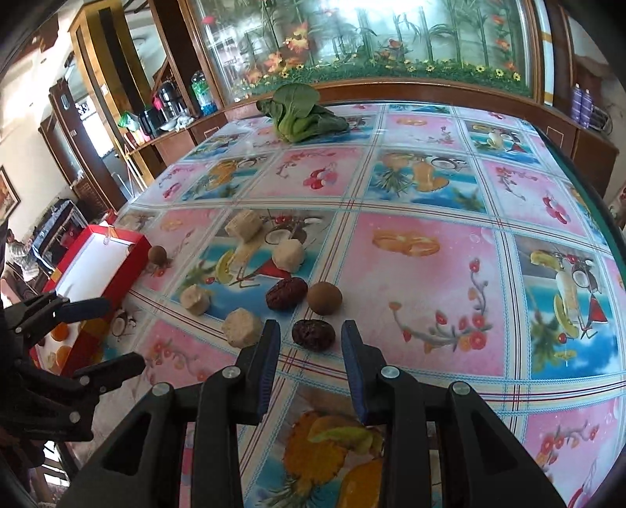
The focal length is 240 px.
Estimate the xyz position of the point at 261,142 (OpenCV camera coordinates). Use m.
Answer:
(-0.094, -0.233, 0.415)

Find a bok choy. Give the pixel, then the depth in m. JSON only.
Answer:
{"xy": [301, 113], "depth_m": 0.325}

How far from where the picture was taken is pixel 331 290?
0.144m

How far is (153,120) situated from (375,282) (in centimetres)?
186.4

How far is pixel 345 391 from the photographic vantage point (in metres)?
0.120

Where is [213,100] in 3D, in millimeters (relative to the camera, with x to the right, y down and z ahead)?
(-593, -1010, 1144)

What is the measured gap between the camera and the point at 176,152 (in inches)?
52.92

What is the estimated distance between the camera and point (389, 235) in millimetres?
188

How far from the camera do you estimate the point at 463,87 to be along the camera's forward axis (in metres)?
0.706

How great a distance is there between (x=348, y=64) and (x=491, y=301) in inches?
50.27

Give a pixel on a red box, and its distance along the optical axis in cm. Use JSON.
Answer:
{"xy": [125, 281], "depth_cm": 21.8}

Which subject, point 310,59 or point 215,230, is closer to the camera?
point 215,230

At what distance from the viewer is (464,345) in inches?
4.64

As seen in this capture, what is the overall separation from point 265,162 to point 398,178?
20.2 cm

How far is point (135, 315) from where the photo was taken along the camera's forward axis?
0.640 ft

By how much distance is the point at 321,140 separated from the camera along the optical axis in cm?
35.1

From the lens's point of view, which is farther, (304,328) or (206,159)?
(206,159)

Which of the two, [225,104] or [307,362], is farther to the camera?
[225,104]

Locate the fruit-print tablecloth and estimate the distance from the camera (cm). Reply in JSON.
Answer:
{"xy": [430, 293], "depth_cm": 14.6}

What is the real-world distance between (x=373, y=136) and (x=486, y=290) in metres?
0.288
